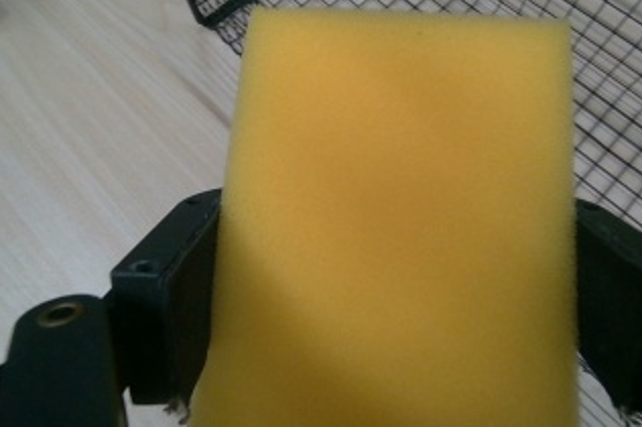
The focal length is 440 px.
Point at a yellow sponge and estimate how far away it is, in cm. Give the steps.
Pixel: (393, 299)
Opposite edges: (222, 217), (571, 217)
Span in the image = 571 - 222 = 349 px
Actual span ≈ 6.6 cm
Distance = focal length * actual span / span in the image = 440 * 6.6 / 349 = 8.3 cm
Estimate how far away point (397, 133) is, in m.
0.085
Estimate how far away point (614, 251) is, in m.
0.073
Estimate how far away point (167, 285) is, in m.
0.064
